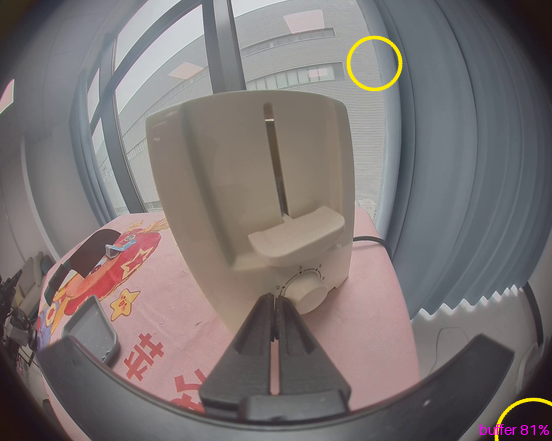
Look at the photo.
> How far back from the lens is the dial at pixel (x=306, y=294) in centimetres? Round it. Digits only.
9
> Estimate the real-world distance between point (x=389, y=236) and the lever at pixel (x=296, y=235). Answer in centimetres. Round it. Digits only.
53
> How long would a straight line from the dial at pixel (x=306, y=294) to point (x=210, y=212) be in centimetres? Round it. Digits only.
7
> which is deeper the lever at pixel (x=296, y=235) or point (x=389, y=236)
point (x=389, y=236)
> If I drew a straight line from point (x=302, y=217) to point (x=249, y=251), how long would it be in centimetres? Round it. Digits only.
4
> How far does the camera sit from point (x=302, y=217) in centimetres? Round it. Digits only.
9
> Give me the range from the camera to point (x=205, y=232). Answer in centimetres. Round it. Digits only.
7
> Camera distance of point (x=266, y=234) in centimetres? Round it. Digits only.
8
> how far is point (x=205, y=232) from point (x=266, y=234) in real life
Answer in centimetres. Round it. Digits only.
3
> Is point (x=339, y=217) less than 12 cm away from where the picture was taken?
Yep
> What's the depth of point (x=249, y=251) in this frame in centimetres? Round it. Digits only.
8
